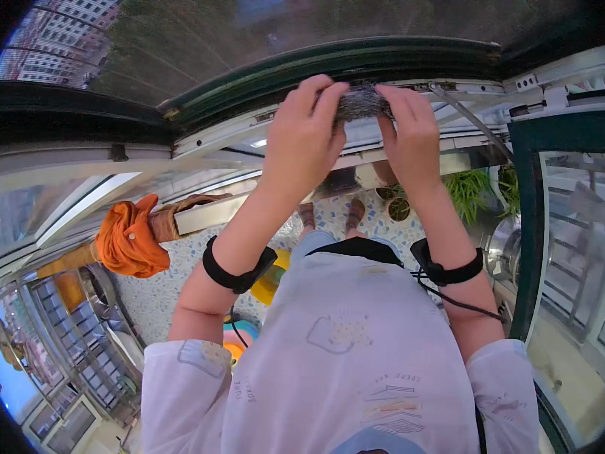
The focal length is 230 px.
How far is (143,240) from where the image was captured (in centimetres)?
36.5

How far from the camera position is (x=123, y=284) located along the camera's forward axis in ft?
5.422

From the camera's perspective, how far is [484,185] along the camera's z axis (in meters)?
1.006

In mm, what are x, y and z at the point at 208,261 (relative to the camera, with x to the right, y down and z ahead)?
(-116, 43, 269)

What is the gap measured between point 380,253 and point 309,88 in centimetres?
35.8

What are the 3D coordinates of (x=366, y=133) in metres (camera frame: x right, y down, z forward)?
(0.110, -0.163, 0.370)

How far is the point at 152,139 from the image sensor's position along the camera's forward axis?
0.275m

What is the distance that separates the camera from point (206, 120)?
29.3 cm

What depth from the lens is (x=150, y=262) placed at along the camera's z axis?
0.384 m

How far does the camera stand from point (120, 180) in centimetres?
30.8

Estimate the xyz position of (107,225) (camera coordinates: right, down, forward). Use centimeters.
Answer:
(-44.3, -0.2, 38.8)

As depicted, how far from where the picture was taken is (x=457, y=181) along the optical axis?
1002 mm

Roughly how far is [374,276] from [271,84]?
0.345 meters

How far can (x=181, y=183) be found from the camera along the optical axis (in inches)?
53.25

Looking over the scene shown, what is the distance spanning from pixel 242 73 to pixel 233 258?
0.234 meters
